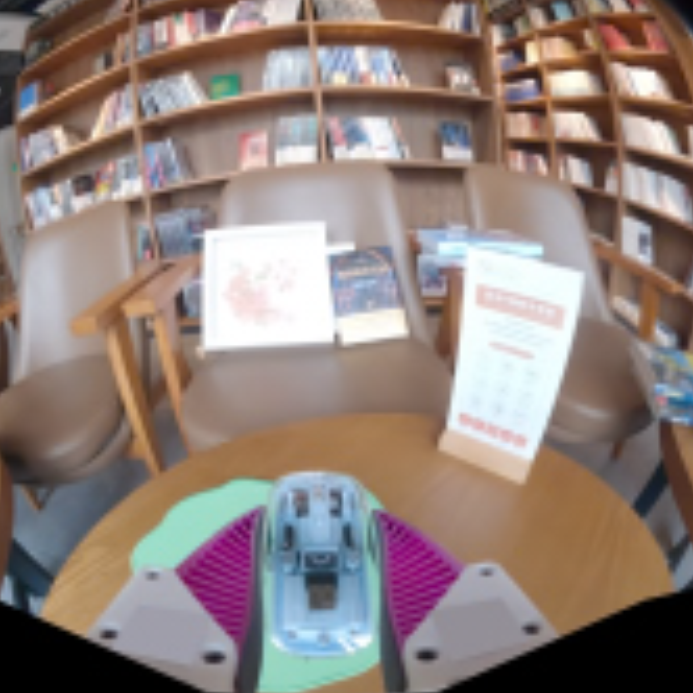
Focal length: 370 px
[request] Using depth, how far is the point at (148, 340) from the point at (68, 628), in m?
[reply] 0.766 m
[request] Q: distance between the point at (419, 461) and the point at (194, 244), in m?
[reply] 1.707 m
[request] closer one? the point at (68, 628) / the point at (148, 340)
[reply] The point at (68, 628)
[request] Measure the point at (619, 348) to the point at (231, 628), straight line. (Unit: m)
[reply] 1.026 m
[request] Farther one, the point at (231, 628) or the point at (194, 244)?
[reply] The point at (194, 244)
[request] What depth does the camera see the point at (294, 89) at, in m?
[reply] 1.349 m
